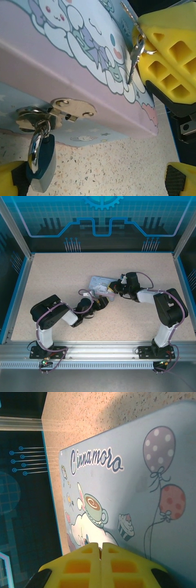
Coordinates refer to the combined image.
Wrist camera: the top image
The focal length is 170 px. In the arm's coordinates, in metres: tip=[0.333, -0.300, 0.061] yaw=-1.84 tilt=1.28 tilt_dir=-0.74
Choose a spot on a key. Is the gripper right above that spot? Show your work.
Key: at (135, 56)
Going straight down, the gripper lands at: (34, 178)
Gap right in the image: about -0.007 m (measured in the arm's xy plane; from this camera angle, the point appears right of the landing spot)
Gap up in the image: about 0.062 m
Image right, in the arm's axes = (cos(yaw), sin(yaw)) = (cos(-1.84), sin(-1.84)) = (-0.266, -0.964)
Image up, in the arm's axes = (-sin(yaw), cos(yaw)) = (0.964, -0.266)
Move = gap right * image right + gap up * image up = -0.007 * (-0.266, -0.964) + 0.062 * (0.964, -0.266) = (0.062, -0.010) m
Goal = tip + move = (0.333, -0.300) + (0.062, -0.010) = (0.395, -0.310) m
Length of the move = sqrt(0.062^2 + (-0.010)^2) = 0.063 m
Lined up (within 0.02 m)? 0.063 >= 0.02, so no
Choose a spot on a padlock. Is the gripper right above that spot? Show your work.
Padlock: at (43, 163)
Going straight down, the gripper lands at: (34, 178)
Gap right in the image: about -0.025 m (measured in the arm's xy plane; from this camera angle, the point appears right of the landing spot)
Gap up in the image: about 0.000 m
Image right, in the arm's axes = (cos(yaw), sin(yaw)) = (cos(-1.84), sin(-1.84)) = (-0.266, -0.964)
Image up, in the arm's axes = (-sin(yaw), cos(yaw)) = (0.964, -0.266)
Move = gap right * image right + gap up * image up = -0.025 * (-0.266, -0.964) + 0.000 * (0.964, -0.266) = (0.007, 0.024) m
Goal = tip + move = (0.333, -0.300) + (0.007, 0.024) = (0.340, -0.276) m
Length of the move = sqrt(0.007^2 + 0.024^2) = 0.025 m
Lined up (within 0.02 m)? 0.025 >= 0.02, so no
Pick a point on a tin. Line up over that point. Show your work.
Tin: at (84, 44)
Going straight down, the gripper lands at: (34, 178)
Gap right in the image: about -0.046 m (measured in the arm's xy plane; from this camera angle, the point appears right of the landing spot)
Gap up in the image: about 0.038 m
Image right, in the arm's axes = (cos(yaw), sin(yaw)) = (cos(-1.84), sin(-1.84)) = (-0.266, -0.964)
Image up, in the arm's axes = (-sin(yaw), cos(yaw)) = (0.964, -0.266)
Move = gap right * image right + gap up * image up = -0.046 * (-0.266, -0.964) + 0.038 * (0.964, -0.266) = (0.049, 0.034) m
Goal = tip + move = (0.333, -0.300) + (0.049, 0.034) = (0.382, -0.266) m
Length of the move = sqrt(0.049^2 + 0.034^2) = 0.060 m
Lined up to begin with (within 0.02 m)? 0.060 >= 0.02, so no
